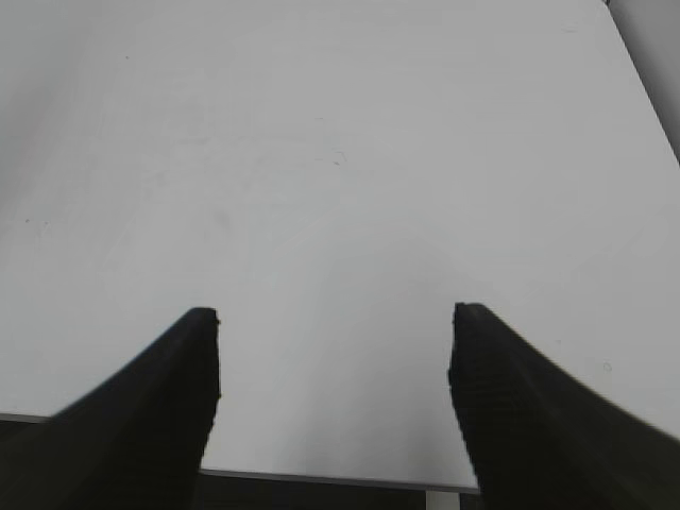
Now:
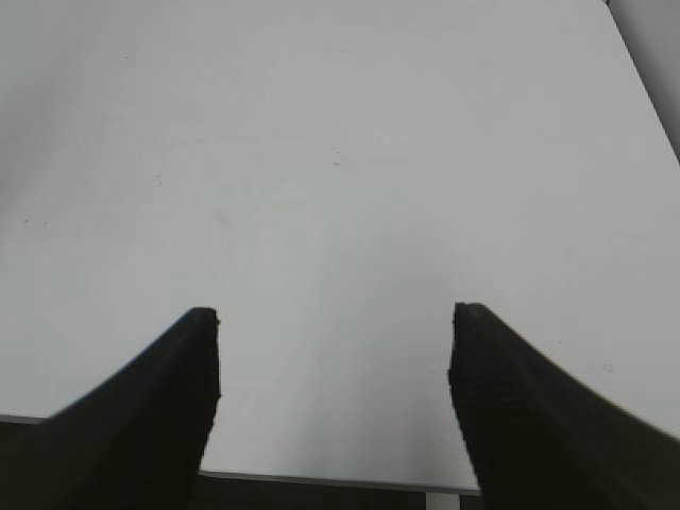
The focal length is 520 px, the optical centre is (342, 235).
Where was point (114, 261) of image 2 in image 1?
[115, 261]
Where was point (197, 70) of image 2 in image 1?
[197, 69]
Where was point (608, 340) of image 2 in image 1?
[606, 340]
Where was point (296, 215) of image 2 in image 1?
[297, 215]
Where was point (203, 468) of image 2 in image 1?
[204, 466]
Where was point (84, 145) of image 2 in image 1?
[85, 144]
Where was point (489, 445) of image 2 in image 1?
on the gripper
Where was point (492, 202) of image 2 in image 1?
[492, 202]
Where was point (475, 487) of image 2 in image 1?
[475, 485]
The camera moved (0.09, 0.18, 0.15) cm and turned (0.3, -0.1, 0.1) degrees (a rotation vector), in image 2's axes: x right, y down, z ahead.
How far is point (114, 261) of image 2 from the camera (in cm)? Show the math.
In image 1: (115, 261)
Lens distortion: small
Without the rotation = (115, 261) rotated by (-0.3, 0.1, -0.1) degrees = (116, 264)
Parallax in y = 264 - 261 = 3 px, too small to triangulate
Estimated depth: about 38.8 cm
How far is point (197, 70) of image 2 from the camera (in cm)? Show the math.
In image 1: (197, 69)
Lens distortion: small
Without the rotation = (197, 69) rotated by (-0.3, 0.1, -0.1) degrees = (198, 72)
Parallax in y = 72 - 70 = 2 px, too small to triangulate
Estimated depth: about 51.5 cm
